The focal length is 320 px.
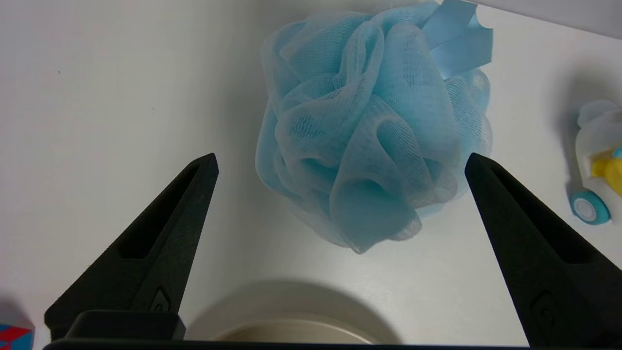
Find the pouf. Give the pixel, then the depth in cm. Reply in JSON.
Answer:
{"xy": [370, 127], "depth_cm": 12.7}

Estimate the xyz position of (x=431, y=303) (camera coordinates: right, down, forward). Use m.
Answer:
(0.095, 0.100, 0.255)

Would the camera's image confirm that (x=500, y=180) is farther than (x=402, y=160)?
No

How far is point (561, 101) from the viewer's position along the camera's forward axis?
25.4 cm

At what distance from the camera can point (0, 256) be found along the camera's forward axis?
0.262 metres

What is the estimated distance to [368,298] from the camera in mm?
256

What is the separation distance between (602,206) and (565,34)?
14.0 cm

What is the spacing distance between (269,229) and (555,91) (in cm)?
25.8

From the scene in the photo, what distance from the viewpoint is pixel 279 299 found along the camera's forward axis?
0.256 m

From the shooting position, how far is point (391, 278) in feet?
0.839

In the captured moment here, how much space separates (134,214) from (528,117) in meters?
0.333

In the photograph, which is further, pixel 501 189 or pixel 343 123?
pixel 343 123

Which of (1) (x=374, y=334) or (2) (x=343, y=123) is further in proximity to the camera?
(1) (x=374, y=334)

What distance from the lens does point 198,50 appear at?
0.262 m

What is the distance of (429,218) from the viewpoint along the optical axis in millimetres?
255

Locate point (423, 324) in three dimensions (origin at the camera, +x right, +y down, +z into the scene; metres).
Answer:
(0.089, 0.117, 0.255)

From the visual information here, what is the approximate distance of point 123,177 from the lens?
26.2 cm

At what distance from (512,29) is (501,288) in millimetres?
210
